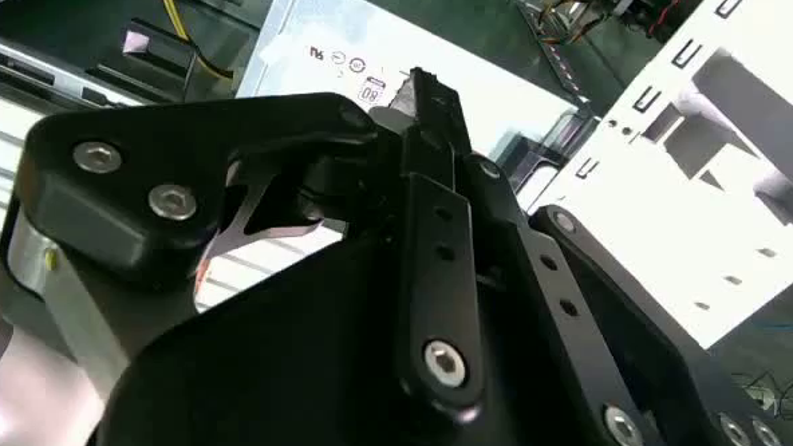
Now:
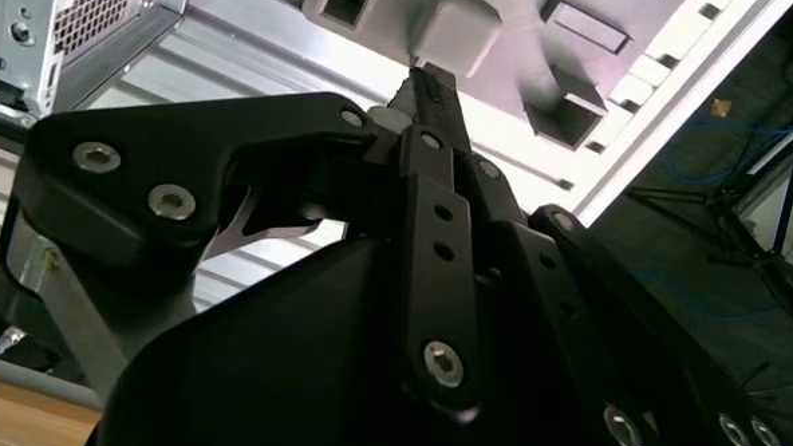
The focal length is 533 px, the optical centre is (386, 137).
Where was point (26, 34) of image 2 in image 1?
hidden
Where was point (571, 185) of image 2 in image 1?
[775, 254]
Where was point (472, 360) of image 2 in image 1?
on the gripper
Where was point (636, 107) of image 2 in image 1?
out of view
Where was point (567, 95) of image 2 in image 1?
out of view
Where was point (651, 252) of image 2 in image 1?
hidden
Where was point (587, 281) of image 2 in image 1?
on the gripper
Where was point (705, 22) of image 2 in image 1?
out of view
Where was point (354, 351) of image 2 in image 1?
on the gripper
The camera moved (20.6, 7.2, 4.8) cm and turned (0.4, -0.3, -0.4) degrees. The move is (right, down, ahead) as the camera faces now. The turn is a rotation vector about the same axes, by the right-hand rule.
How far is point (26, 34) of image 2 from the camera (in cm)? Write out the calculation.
Match in image 1: hidden, so can't triangulate
Depth by eye: about 19.2 cm
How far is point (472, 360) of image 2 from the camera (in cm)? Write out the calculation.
Match in image 1: it moves with the camera, so can't triangulate
Depth by eye: about 6.9 cm
